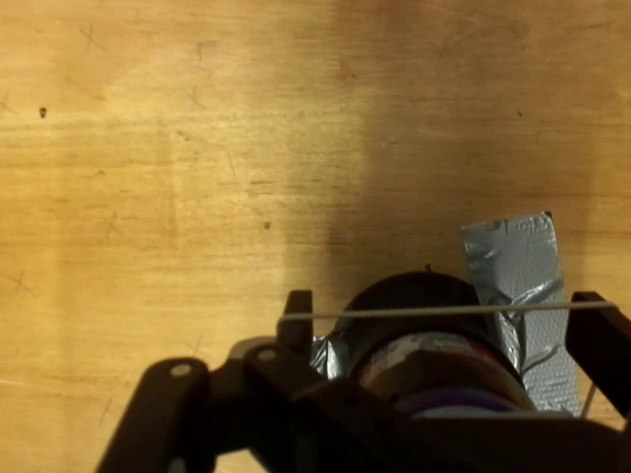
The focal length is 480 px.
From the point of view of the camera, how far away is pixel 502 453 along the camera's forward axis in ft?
0.27

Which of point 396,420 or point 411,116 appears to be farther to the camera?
point 411,116

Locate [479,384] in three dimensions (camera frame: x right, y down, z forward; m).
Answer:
(0.054, 0.049, 0.154)

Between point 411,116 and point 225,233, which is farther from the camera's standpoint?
point 225,233

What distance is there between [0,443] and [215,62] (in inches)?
10.57

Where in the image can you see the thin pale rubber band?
(401, 313)

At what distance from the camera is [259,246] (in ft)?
0.92

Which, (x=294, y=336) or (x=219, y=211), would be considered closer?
(x=294, y=336)

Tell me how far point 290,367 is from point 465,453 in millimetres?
46

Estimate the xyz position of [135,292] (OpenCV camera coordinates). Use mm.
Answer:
(-105, 33, 292)

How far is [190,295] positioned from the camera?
0.29 metres

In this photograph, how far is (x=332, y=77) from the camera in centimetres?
26.5

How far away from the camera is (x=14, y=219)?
0.30m

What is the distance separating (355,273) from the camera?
0.27m

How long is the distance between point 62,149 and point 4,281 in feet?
0.29

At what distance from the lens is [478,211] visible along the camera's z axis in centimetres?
25.9

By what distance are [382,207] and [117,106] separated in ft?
0.53

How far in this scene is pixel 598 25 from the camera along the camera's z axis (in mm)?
242
